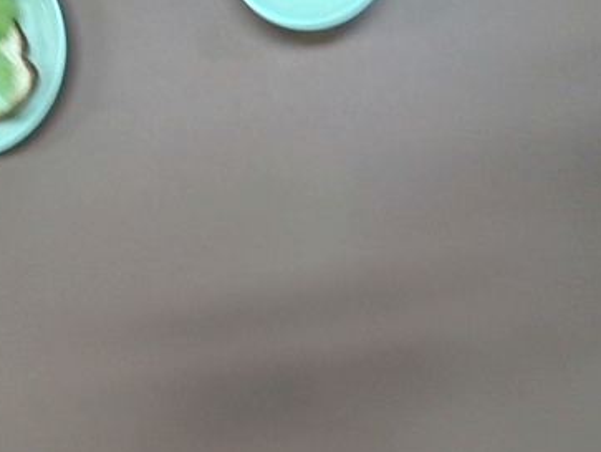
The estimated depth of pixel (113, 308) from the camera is 0.589 m.
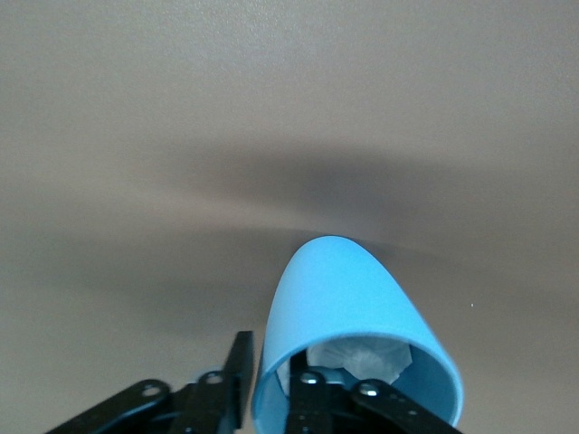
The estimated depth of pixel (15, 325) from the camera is 0.245 m.
